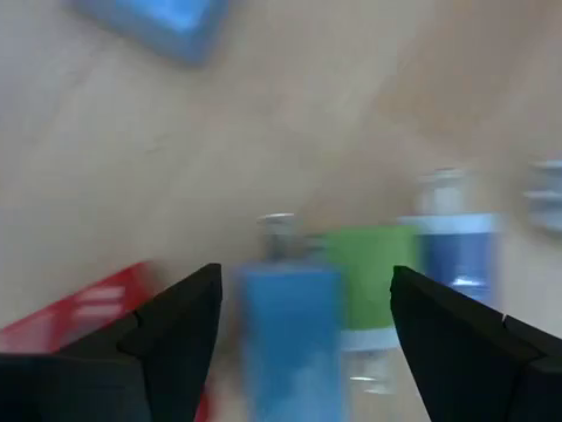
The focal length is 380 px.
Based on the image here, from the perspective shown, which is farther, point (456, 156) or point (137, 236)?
point (456, 156)

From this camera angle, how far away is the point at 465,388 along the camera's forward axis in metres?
0.072

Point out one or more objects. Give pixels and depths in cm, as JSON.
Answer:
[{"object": "blue charger", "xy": [289, 340], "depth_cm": 10.5}]

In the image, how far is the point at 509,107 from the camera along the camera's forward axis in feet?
0.549

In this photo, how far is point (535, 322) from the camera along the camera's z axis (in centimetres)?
16.4

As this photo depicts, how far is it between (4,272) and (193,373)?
9.3cm

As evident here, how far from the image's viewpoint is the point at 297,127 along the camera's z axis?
5.92 inches

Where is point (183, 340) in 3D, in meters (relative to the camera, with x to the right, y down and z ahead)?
(-0.019, 0.025, 0.073)

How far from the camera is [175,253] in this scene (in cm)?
13.9

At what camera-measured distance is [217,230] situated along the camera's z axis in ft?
0.467

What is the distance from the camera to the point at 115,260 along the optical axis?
135 mm

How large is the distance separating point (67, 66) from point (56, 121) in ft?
0.069

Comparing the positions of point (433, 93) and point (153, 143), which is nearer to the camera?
point (153, 143)

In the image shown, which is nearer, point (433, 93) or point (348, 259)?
point (348, 259)

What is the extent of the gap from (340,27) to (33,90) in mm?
120

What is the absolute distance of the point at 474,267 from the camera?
129mm

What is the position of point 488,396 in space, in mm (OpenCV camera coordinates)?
(36, 32, 65)

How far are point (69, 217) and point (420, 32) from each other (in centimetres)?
15.9
